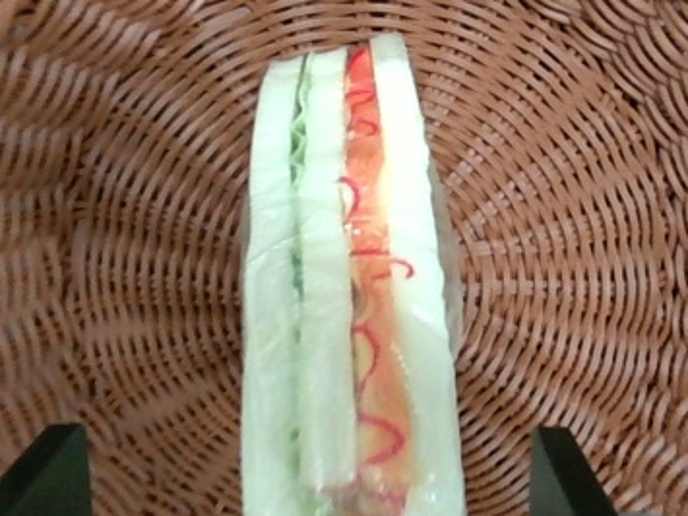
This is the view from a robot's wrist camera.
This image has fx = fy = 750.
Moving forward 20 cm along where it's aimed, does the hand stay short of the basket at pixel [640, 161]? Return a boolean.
False

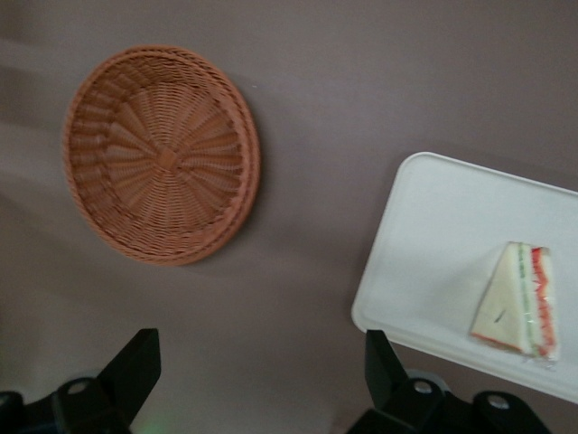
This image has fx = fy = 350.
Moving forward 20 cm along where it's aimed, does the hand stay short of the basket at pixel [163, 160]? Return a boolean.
True

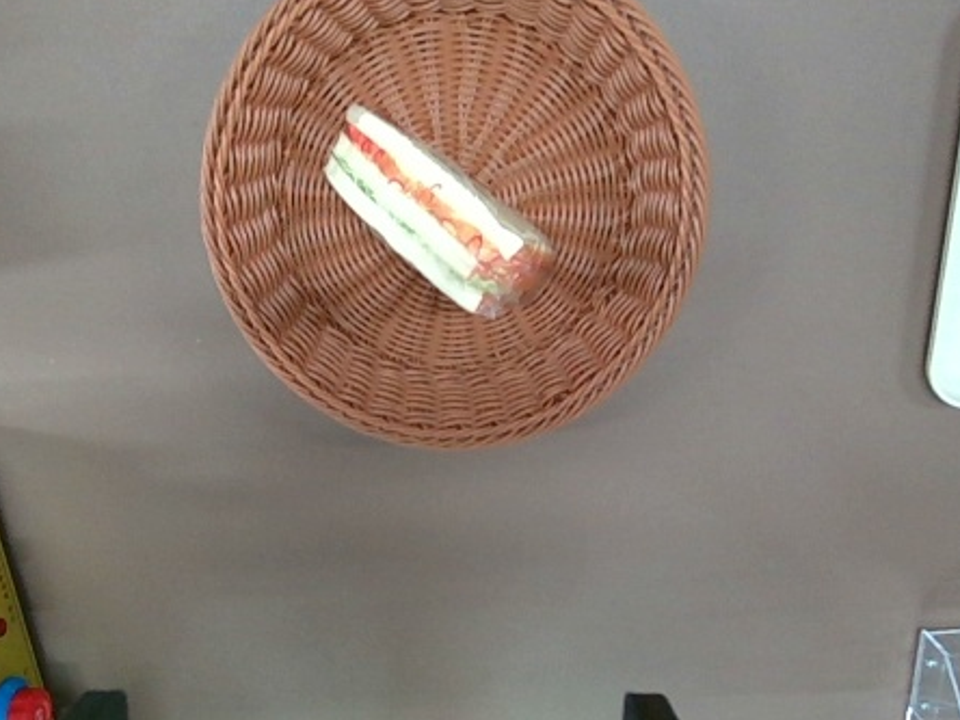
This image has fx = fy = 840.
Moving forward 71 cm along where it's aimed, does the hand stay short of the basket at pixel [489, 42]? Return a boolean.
False

